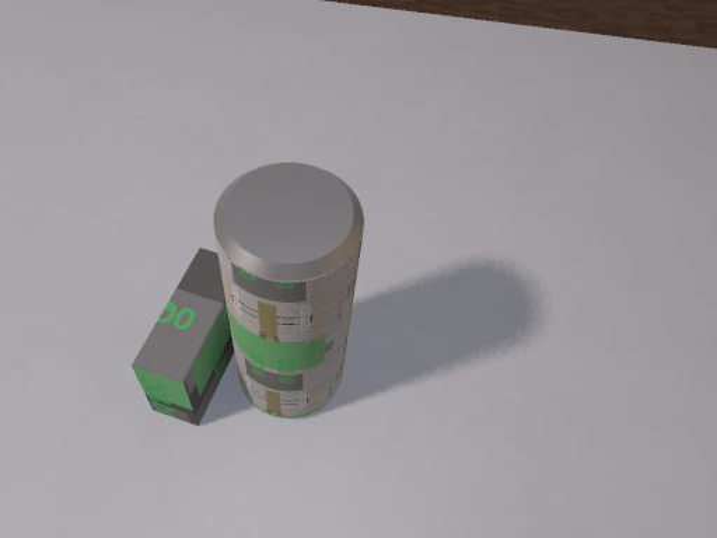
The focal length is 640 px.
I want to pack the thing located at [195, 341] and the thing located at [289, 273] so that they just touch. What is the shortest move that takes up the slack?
roughly 0.5 cm
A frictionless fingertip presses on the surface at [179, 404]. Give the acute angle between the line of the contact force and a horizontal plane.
roughly 0°
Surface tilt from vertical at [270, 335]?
roughly 0°
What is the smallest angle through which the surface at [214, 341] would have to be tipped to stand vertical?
roughly 1°
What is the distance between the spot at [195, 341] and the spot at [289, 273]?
roughly 9.1 cm
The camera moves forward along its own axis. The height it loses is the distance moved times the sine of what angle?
roughly 56°
